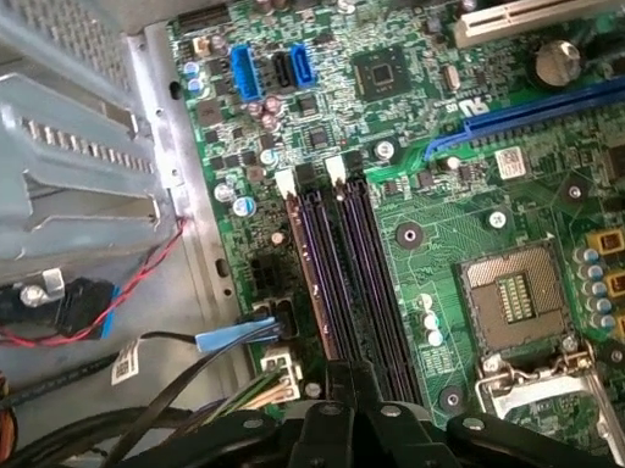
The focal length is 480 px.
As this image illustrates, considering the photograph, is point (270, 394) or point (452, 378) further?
point (452, 378)

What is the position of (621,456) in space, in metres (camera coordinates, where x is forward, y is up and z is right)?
(0.195, -0.091, 0.126)

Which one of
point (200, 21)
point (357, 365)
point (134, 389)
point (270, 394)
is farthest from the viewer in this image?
point (134, 389)

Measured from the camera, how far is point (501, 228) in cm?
21.2

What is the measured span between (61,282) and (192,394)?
91 millimetres

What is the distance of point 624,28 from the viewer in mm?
203

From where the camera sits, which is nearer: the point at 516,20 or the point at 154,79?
the point at 516,20

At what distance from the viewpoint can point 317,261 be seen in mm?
206

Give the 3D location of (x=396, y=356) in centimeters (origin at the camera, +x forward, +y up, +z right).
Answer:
(20.8, -5.3, 3.6)

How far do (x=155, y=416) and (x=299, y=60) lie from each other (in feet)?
0.491

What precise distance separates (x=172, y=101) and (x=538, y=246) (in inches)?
6.97

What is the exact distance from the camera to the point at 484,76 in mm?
209

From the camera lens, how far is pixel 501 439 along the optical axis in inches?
3.90

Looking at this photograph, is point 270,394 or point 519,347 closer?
point 270,394

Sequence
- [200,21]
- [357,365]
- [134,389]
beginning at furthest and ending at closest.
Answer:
[134,389]
[200,21]
[357,365]

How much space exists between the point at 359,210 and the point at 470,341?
77 millimetres

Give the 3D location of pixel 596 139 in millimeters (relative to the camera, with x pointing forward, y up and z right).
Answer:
(211, 42, 126)

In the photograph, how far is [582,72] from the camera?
8.11 inches

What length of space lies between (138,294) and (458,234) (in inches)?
5.87

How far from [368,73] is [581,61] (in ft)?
0.304

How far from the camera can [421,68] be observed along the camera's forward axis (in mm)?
210

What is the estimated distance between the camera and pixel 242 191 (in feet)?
0.697

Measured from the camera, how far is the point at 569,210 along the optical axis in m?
0.211
